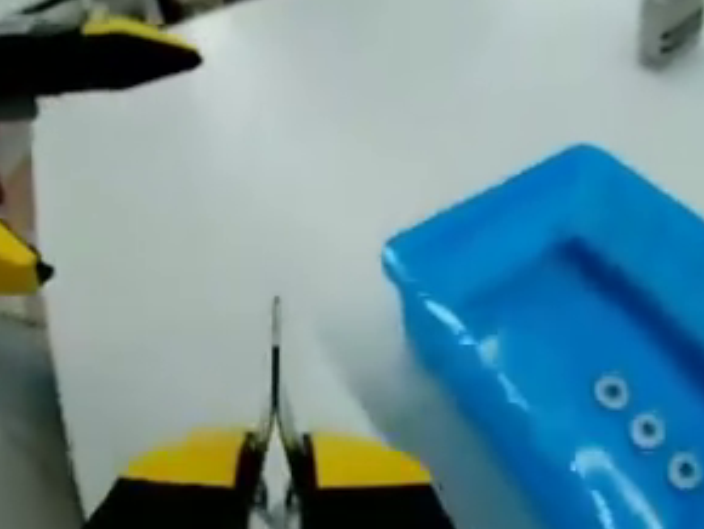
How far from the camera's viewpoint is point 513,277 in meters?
0.24

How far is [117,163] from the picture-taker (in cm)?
37.8

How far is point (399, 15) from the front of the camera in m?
0.53

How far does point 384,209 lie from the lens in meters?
0.30

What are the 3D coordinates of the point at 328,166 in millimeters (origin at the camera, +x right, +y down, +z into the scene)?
(-15, -65, 337)

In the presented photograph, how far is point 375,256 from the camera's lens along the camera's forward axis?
273 mm

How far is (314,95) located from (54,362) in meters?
0.29

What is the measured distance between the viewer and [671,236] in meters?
0.19

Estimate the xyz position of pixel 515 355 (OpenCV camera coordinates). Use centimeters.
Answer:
(7.1, 4.1, 21.5)

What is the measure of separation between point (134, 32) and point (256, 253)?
0.15 meters

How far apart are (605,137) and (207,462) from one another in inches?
12.95

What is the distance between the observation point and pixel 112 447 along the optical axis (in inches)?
7.97

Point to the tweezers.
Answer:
(275,396)

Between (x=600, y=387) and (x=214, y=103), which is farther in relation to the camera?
(x=214, y=103)

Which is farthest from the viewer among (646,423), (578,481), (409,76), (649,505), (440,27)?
(440,27)

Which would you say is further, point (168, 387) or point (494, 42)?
point (494, 42)

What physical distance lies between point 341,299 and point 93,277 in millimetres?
152

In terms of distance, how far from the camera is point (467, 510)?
0.568 feet
